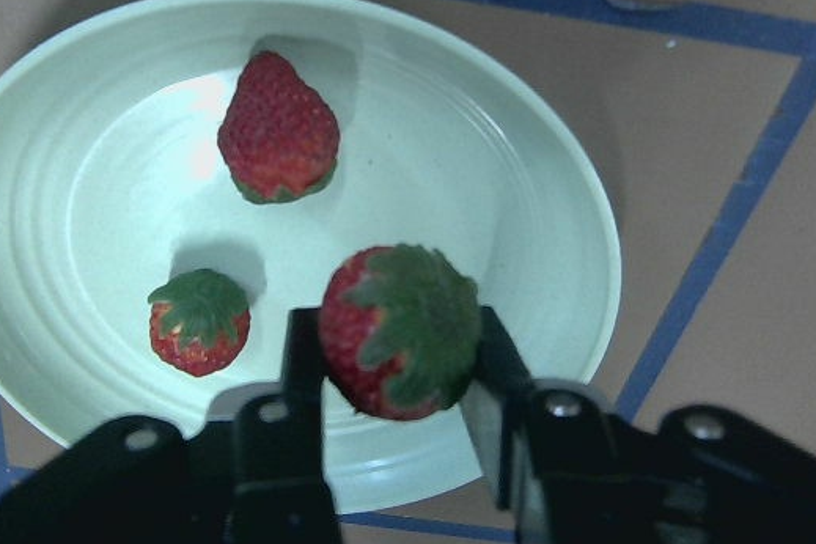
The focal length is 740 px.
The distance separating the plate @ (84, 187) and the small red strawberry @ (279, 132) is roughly three inches.
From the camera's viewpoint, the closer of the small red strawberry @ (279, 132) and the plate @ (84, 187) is the small red strawberry.
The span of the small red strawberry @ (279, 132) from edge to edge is one inch.
